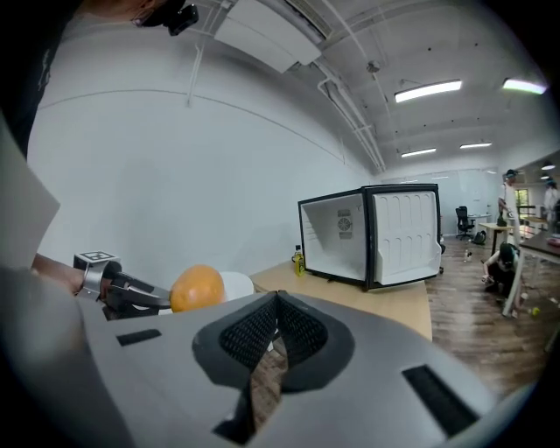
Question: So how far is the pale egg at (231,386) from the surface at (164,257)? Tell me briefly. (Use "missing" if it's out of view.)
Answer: missing

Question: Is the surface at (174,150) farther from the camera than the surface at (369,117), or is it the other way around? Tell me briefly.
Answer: Farther: the surface at (369,117)

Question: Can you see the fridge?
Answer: yes

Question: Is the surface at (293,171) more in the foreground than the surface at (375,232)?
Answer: no

